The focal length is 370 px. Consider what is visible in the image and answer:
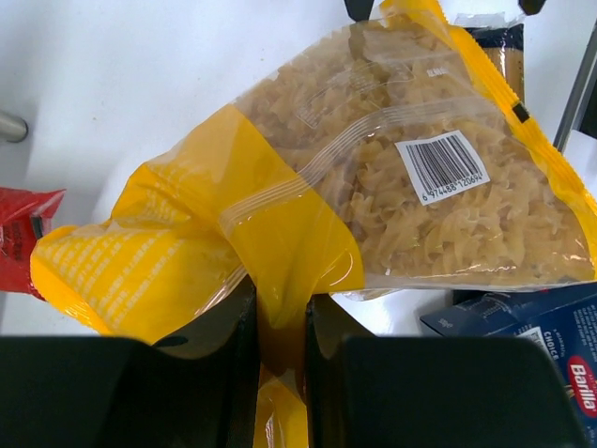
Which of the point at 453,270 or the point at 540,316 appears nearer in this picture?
the point at 453,270

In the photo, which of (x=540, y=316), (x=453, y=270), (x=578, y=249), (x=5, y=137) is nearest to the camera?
(x=453, y=270)

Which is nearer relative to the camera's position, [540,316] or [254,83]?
[540,316]

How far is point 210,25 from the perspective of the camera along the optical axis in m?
0.37

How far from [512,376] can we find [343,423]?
0.02 m

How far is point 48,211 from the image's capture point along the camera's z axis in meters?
0.28

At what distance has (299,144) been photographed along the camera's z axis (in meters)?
0.14

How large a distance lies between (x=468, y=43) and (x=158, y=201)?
0.17m

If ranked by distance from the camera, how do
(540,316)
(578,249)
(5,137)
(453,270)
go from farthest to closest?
(5,137), (540,316), (578,249), (453,270)

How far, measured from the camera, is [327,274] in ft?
0.35

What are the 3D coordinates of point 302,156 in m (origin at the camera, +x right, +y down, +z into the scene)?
(0.002, -0.025, 0.135)

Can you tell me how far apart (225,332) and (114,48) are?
0.38 metres

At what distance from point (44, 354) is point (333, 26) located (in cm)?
41.3

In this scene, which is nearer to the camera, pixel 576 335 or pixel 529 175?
pixel 529 175

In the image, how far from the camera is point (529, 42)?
400mm

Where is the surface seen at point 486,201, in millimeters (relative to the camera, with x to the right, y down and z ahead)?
(71, -9, 139)

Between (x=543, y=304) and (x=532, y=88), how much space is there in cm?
23.9

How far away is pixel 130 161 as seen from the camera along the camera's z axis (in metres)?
0.36

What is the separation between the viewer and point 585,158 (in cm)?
39.9

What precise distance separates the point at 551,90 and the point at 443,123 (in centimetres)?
35.2

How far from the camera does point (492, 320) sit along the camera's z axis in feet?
1.01

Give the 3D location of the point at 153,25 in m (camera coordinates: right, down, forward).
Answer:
(-0.144, -0.197, 0.365)

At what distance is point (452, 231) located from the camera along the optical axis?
0.13 metres
